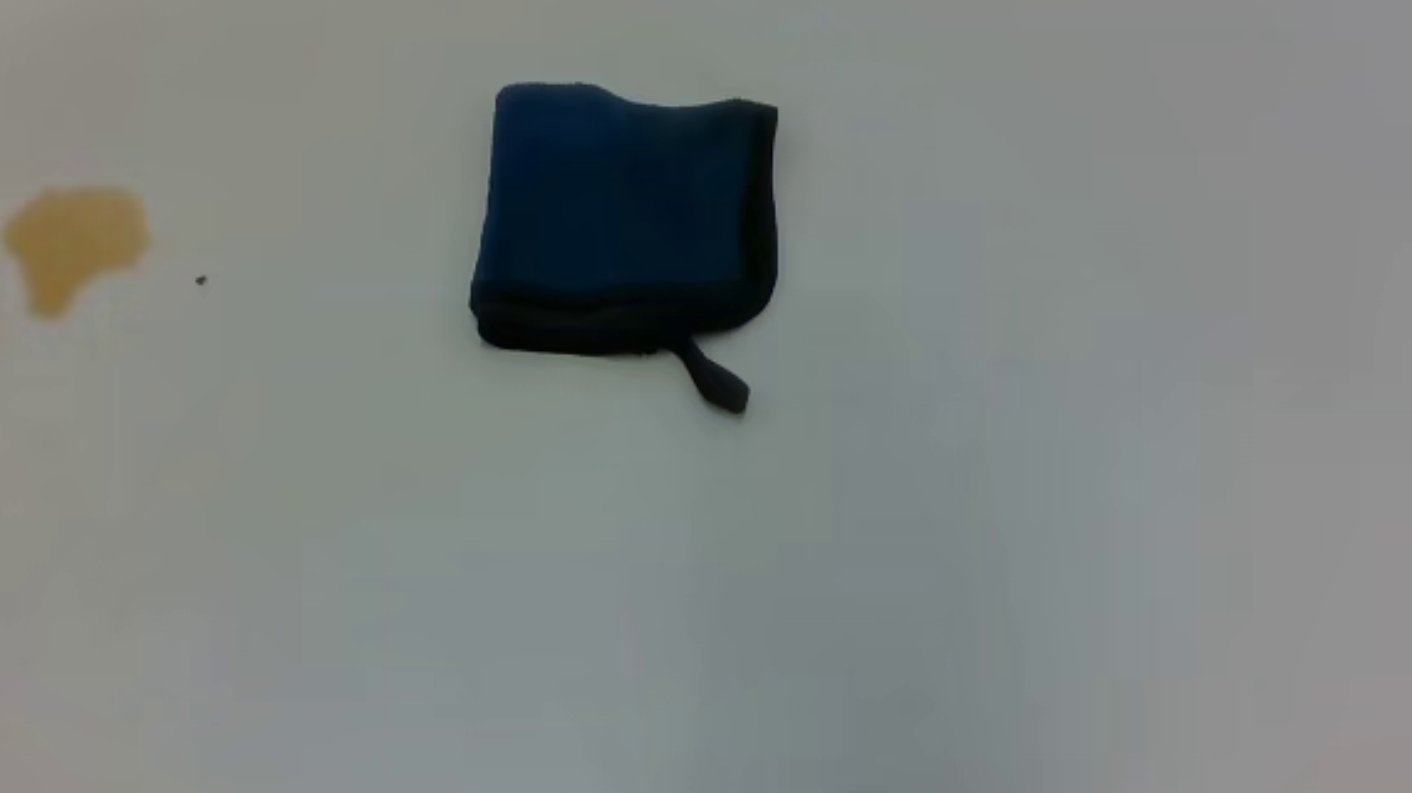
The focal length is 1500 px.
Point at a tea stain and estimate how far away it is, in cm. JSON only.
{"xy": [70, 246], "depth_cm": 58.2}
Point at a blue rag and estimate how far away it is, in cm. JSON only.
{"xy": [625, 219], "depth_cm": 56.6}
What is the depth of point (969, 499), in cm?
52.2
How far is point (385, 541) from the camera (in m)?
0.519
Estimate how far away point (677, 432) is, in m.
0.537
